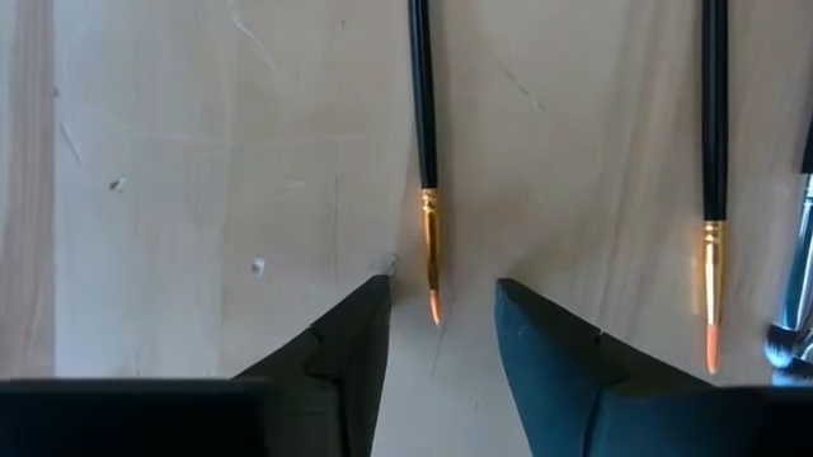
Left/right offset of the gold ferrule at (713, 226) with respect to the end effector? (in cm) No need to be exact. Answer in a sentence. Taken left-right from the claw, the gold ferrule at (713, 226) is located 6 cm right.
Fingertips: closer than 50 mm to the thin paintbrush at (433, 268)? yep
